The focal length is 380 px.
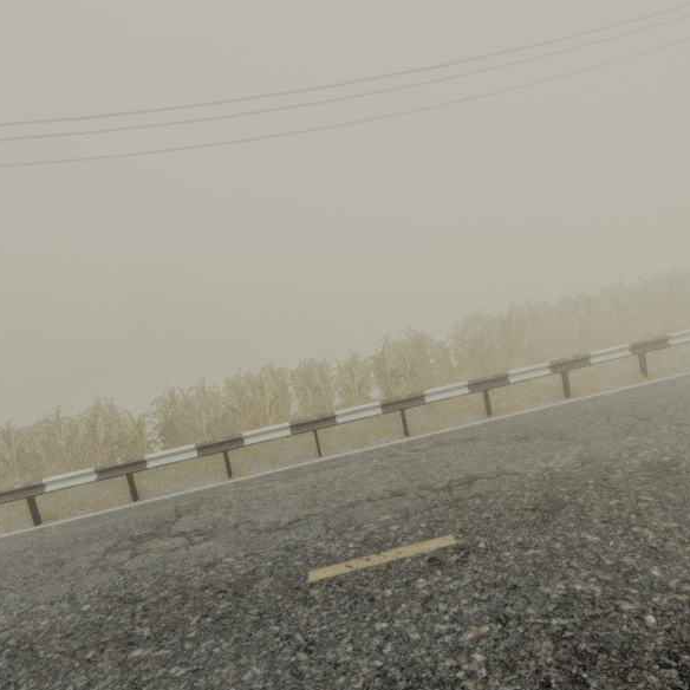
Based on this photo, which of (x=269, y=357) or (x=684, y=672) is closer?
(x=684, y=672)

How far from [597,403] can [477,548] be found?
5.41 metres

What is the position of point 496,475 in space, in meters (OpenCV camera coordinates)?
(2.28, 1.98, 5.75)

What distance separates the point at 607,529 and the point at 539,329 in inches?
557

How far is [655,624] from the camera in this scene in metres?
3.06

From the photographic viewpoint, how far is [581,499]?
4782mm

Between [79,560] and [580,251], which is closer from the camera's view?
[79,560]

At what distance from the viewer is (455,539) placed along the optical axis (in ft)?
14.7

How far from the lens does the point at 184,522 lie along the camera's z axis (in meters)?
6.18

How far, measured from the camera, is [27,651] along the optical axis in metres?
3.94

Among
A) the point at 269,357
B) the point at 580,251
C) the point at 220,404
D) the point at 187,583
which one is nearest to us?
the point at 187,583

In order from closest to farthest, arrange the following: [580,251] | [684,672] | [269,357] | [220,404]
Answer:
[684,672], [220,404], [269,357], [580,251]

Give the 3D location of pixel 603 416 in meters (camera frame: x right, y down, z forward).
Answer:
(4.83, 1.36, 7.22)

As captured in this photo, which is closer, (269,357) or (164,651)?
(164,651)

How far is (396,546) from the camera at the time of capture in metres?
4.54

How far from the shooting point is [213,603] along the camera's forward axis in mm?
4149

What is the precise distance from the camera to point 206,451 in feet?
25.7

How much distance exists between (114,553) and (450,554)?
4956mm

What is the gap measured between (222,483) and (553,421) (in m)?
6.72
